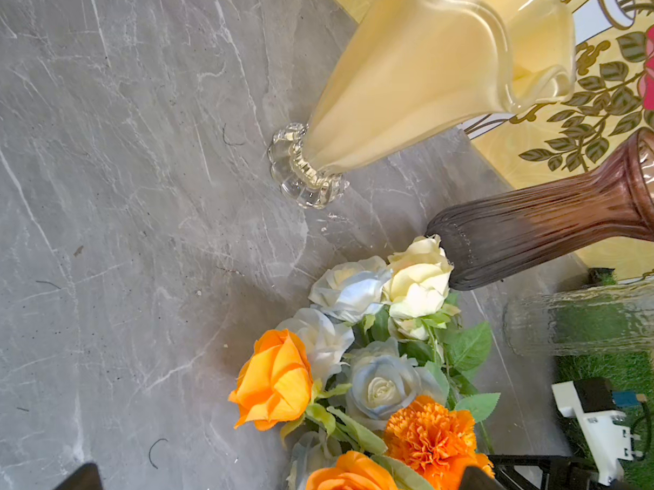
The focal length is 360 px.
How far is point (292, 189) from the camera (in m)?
0.391
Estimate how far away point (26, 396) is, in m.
0.252
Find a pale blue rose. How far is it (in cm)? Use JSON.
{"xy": [348, 288], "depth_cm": 33.1}
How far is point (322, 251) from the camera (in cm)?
39.6
